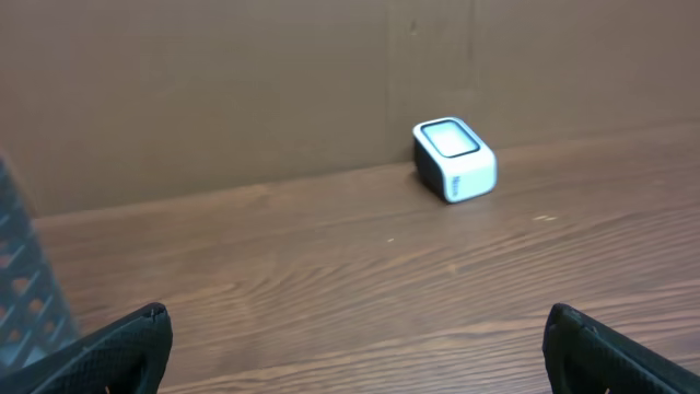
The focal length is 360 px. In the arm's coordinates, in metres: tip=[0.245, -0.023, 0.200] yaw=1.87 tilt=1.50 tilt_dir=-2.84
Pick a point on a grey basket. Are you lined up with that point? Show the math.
Grey basket: pixel (37, 323)
Where the gripper would land if it went straight down: below the picture
Error right in the picture ≈ -0.212 m
Error up in the picture ≈ 0.095 m
Picture right, in the arm's axes = (cos(yaw), sin(yaw)) = (cos(1.87), sin(1.87)) = (-0.295, 0.956)
Picture up, in the arm's axes = (-sin(yaw), cos(yaw)) = (-0.956, -0.295)
Move = error right × picture right + error up × picture up = -0.212 × (-0.295, 0.956) + 0.095 × (-0.956, -0.295) = (-0.028, -0.231) m
New position = tip + move = (0.245, -0.023) + (-0.028, -0.231) = (0.217, -0.254) m
Distance to move = √((-0.028)² + (-0.231)²) = 0.233 m
Lined up (within 0.02 m)? 0.233 ≥ 0.02, so no
